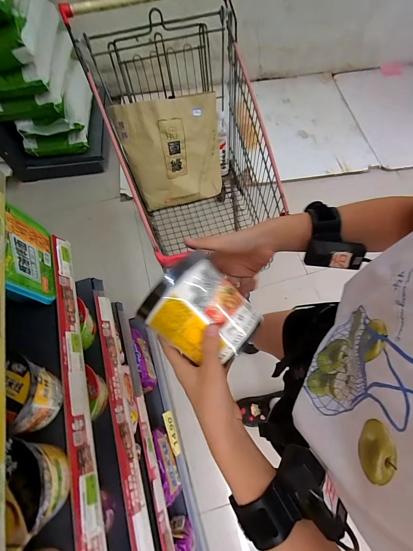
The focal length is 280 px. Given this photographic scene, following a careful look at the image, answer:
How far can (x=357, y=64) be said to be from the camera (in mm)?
1828

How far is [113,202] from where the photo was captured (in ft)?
5.341

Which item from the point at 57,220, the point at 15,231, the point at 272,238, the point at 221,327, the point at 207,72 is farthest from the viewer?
the point at 57,220

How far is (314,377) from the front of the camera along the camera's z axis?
30.8cm

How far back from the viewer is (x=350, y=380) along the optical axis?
0.265 meters

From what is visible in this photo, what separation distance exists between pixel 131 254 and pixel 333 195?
4.326 ft

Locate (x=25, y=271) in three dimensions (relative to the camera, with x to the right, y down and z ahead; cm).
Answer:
(-32.3, -0.8, 49.4)

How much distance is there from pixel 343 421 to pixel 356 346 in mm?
68

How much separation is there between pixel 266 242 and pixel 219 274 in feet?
0.297

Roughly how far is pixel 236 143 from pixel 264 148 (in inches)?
12.85

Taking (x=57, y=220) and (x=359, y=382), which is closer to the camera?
(x=359, y=382)

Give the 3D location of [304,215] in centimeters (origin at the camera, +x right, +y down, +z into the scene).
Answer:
(12.9, -8.0, 36.5)

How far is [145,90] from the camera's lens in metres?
0.926

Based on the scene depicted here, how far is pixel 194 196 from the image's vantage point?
1.042 m

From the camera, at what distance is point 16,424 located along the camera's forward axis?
0.384m

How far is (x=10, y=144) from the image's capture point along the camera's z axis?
1513 millimetres

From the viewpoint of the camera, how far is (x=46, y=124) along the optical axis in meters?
1.454

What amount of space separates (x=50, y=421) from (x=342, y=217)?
534mm

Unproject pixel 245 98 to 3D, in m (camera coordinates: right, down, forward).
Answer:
(0.120, -0.539, 0.840)

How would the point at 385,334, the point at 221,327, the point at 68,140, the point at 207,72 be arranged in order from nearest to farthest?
the point at 385,334, the point at 221,327, the point at 207,72, the point at 68,140

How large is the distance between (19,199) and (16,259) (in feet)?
5.270

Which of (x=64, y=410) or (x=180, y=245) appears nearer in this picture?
(x=64, y=410)

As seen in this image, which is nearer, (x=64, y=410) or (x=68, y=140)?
(x=64, y=410)
